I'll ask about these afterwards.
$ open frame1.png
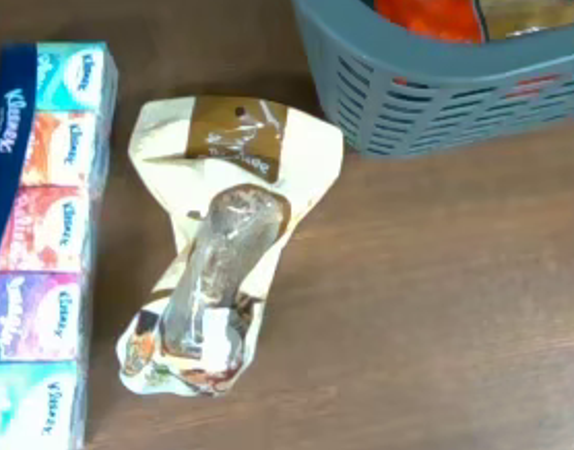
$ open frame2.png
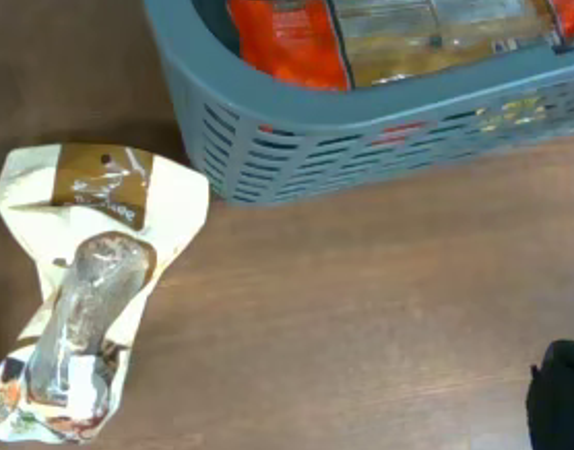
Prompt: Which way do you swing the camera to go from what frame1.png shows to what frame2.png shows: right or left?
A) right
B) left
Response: A) right

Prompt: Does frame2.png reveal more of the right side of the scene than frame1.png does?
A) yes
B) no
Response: A) yes

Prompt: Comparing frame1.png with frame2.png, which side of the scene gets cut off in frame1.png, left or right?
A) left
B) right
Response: B) right

